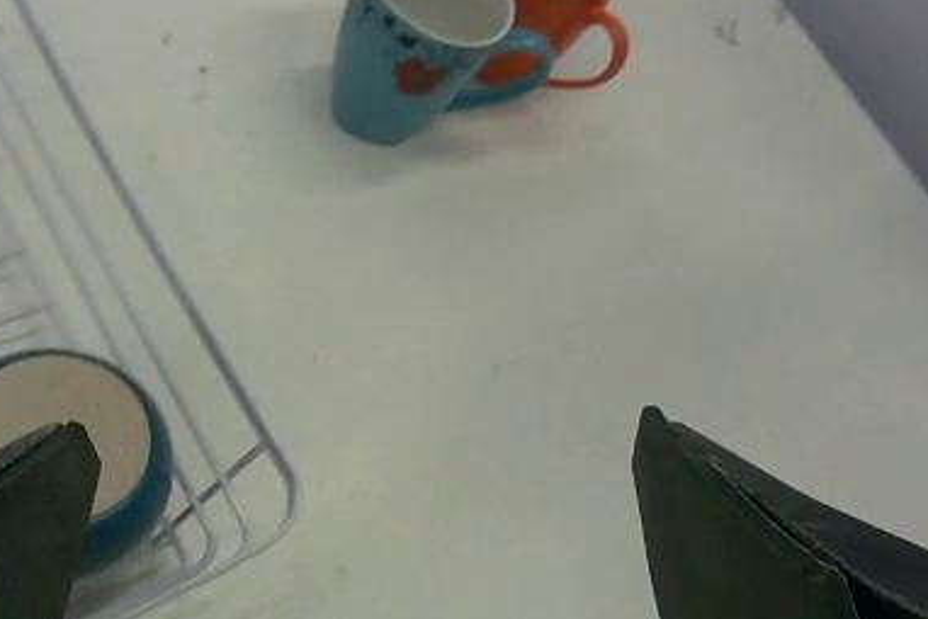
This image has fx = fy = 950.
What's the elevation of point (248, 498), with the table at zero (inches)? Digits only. 0.0
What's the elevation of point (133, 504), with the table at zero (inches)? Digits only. 3.4
